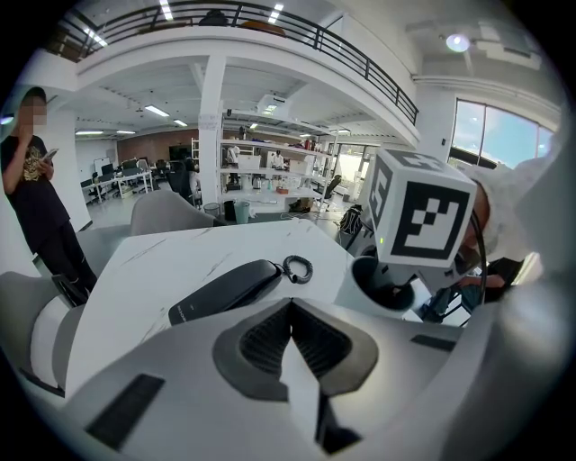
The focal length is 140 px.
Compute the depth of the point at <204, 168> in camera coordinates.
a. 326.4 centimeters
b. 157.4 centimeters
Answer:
b. 157.4 centimeters
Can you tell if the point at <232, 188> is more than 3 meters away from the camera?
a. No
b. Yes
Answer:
a. No
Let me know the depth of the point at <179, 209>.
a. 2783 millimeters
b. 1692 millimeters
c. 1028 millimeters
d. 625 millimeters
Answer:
d. 625 millimeters
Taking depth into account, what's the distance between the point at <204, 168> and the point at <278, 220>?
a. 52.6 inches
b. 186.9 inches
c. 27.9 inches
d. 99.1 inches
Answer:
a. 52.6 inches
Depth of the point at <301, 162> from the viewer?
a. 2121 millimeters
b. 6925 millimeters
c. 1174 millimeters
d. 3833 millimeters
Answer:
a. 2121 millimeters
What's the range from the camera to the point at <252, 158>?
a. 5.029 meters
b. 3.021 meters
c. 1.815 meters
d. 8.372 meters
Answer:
c. 1.815 meters
